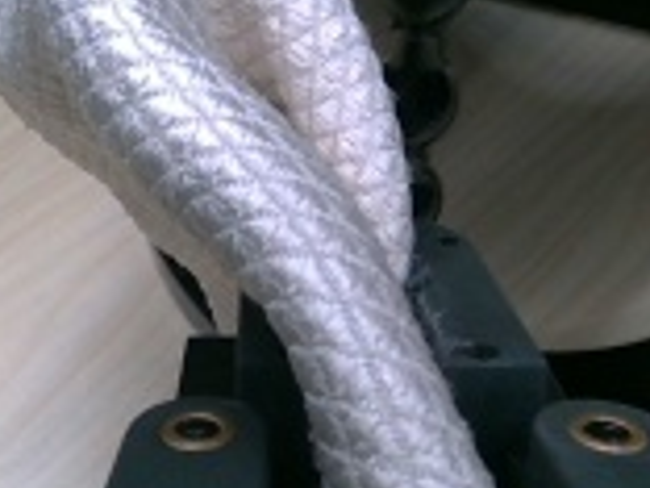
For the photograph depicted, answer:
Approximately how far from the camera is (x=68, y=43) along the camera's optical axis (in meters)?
0.09

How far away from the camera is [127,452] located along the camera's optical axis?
7.2 cm

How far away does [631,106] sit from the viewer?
343mm

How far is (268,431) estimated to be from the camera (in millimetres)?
76

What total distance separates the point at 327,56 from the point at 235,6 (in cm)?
1.2

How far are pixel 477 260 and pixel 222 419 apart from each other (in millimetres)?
41

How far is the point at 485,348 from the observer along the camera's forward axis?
0.09 m

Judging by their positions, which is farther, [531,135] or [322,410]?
[531,135]

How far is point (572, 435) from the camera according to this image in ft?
0.25

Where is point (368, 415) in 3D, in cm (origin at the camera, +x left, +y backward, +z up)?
(-0.3, -7.4, -1.4)

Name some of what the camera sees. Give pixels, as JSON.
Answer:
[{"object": "white quilted cloth", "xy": [222, 39]}]

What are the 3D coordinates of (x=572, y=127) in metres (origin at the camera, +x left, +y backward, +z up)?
(-0.090, -0.337, 0.043)

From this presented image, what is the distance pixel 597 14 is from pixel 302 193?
325 mm

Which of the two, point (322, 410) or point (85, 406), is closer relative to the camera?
point (322, 410)

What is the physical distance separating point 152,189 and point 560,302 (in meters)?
0.23

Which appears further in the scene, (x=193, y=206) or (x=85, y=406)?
(x=85, y=406)

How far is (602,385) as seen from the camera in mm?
259

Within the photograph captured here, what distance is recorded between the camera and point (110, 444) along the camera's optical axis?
266 millimetres
